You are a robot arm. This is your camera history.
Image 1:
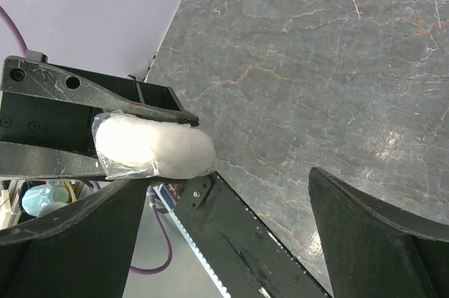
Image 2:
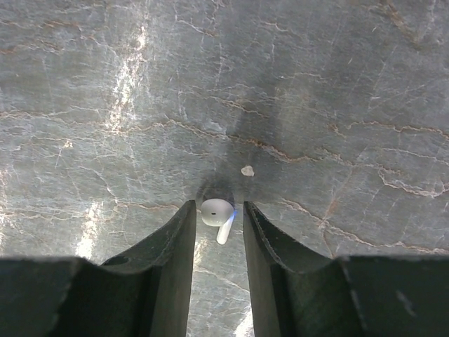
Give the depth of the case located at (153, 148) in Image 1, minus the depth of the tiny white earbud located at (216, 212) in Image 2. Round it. -2 cm
